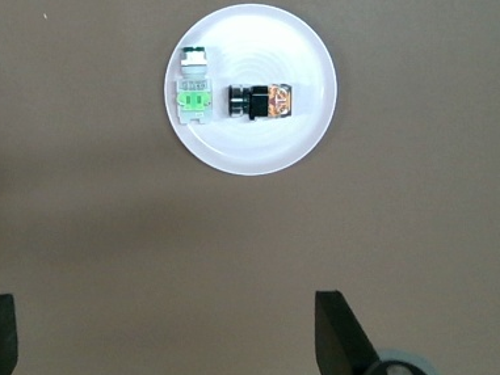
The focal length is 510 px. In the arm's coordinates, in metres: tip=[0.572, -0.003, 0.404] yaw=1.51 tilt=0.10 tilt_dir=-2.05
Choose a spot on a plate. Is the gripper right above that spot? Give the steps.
Plate: at (257, 43)
Where the gripper would land: (219, 143)
Offset right in the image ≈ 0.042 m
Offset up in the image ≈ 0.109 m
Image right, in the arm's axes = (cos(yaw), sin(yaw)) = (cos(1.51), sin(1.51)) = (0.061, 0.998)
Image up, in the arm's axes = (-sin(yaw), cos(yaw)) = (-0.998, 0.061)
Move = offset right × image right + offset up × image up = 0.042 × (0.061, 0.998) + 0.109 × (-0.998, 0.061) = (-0.106, 0.049) m
New position = tip + move = (0.572, -0.003) + (-0.106, 0.049) = (0.466, 0.046) m
Length of the move = √((-0.106)² + 0.049²) = 0.117 m
Lined up (within 0.02 m)? 0.117 ≥ 0.02, so no
